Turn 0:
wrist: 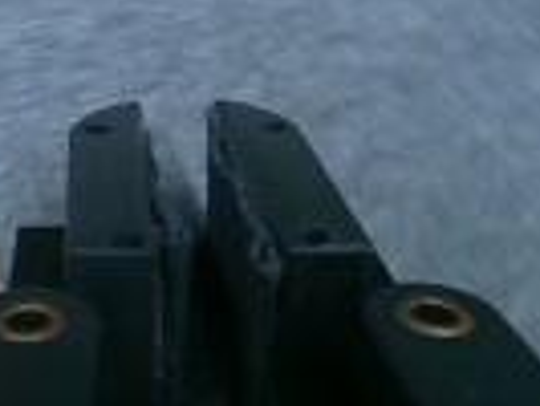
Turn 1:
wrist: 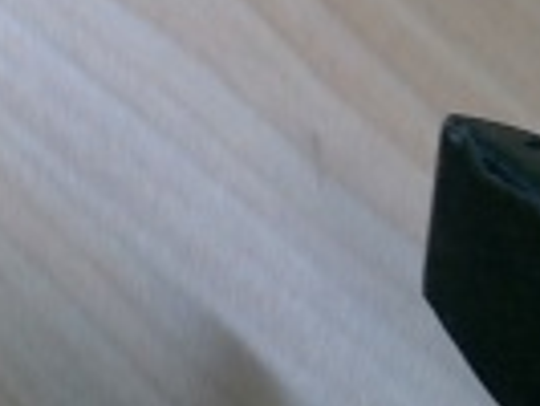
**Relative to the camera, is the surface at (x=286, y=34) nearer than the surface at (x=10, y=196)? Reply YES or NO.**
NO

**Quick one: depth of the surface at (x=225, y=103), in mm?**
around 145 millimetres

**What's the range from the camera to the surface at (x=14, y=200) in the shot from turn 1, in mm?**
around 128 millimetres

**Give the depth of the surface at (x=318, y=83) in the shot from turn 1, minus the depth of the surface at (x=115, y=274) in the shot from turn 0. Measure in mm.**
74 millimetres

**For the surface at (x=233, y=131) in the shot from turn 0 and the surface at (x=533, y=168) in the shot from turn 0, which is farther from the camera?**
the surface at (x=533, y=168) in the shot from turn 0

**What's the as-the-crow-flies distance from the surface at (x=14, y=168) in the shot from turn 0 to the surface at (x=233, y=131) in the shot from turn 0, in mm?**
around 54 millimetres

